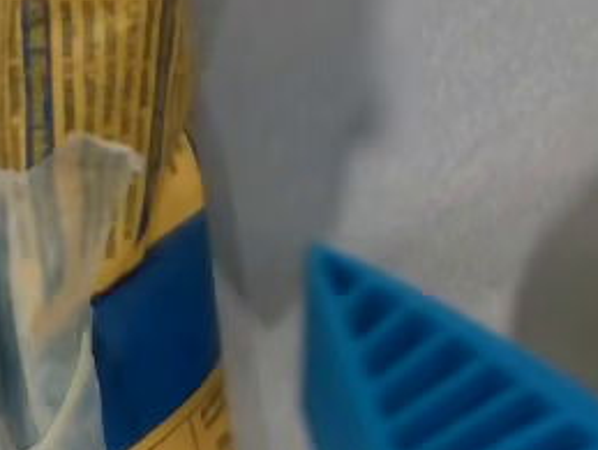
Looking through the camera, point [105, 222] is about 0.176 meters away.
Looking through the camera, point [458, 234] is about 0.215 meters away.
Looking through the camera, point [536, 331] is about 0.223 meters away.
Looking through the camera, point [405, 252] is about 0.215 meters away.
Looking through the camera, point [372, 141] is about 0.208 meters away.
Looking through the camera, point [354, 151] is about 0.208 meters away.
